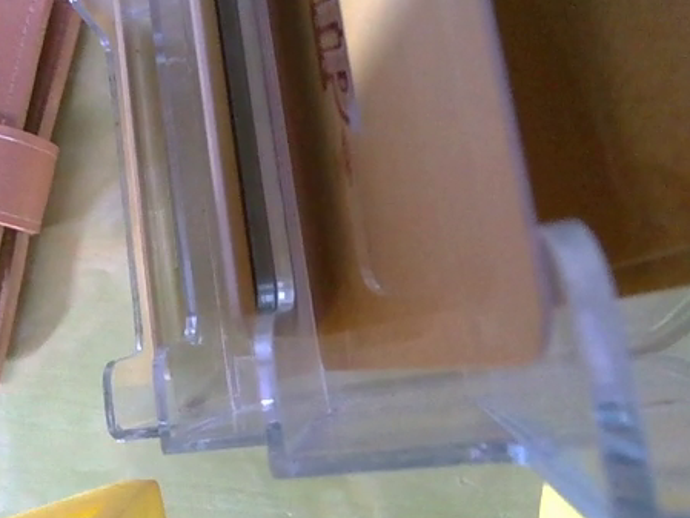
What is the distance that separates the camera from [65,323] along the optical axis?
14.6cm

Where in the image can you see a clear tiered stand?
(383, 429)

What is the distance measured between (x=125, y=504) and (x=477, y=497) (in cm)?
6.8

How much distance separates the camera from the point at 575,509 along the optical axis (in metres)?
0.080

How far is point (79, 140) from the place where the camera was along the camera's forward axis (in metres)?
0.151

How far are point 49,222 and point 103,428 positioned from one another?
0.175 feet

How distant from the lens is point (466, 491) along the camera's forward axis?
0.117m

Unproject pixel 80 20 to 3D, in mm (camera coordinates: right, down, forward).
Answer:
(-68, -61, 153)

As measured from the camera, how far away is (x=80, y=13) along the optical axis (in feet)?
0.474

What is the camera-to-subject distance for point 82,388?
0.469 ft

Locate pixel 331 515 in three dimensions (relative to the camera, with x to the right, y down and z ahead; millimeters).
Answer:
(-3, 54, 124)

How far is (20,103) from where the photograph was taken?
14.2cm

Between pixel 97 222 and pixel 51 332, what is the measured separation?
3.0 cm

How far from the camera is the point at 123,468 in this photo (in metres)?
0.138

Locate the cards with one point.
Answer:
[414,175]
